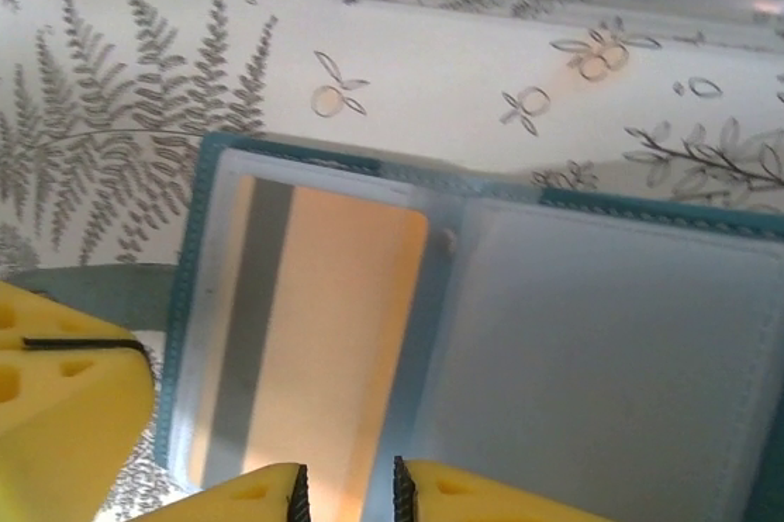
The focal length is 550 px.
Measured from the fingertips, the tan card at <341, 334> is 4 cm away.
